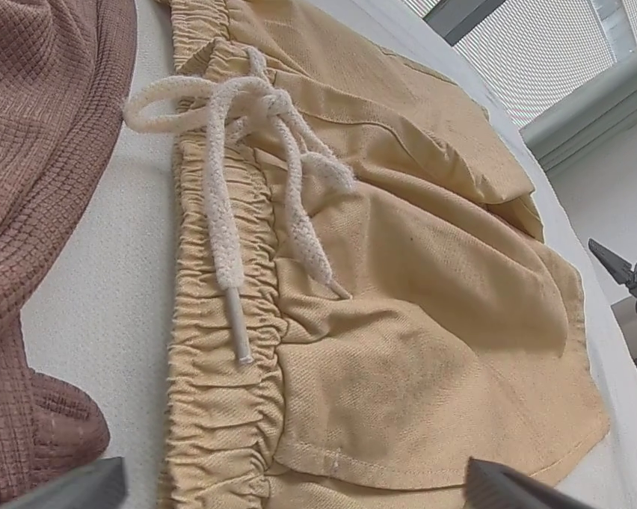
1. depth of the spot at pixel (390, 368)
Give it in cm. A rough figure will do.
Roughly 13 centimeters.
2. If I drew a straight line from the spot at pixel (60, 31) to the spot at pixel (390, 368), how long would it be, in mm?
Roughly 162 millimeters.
